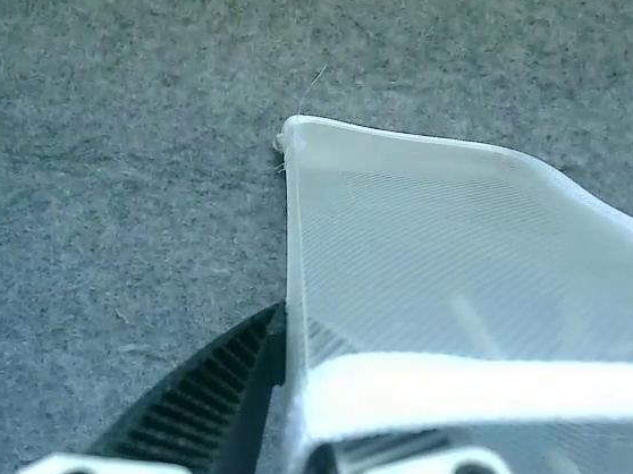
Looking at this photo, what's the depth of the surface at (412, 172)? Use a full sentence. The camera sees the surface at (412, 172) at a depth of 10.4 inches.
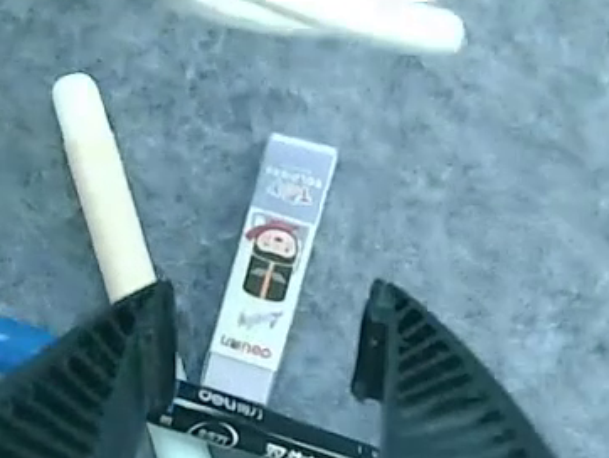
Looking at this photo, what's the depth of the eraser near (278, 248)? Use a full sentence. The camera sees the eraser near (278, 248) at a depth of 6.7 inches.
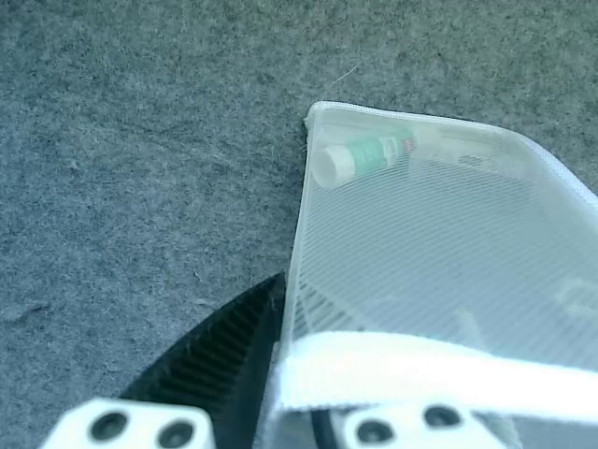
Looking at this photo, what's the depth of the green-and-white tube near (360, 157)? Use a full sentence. The camera sees the green-and-white tube near (360, 157) at a depth of 9.8 inches.
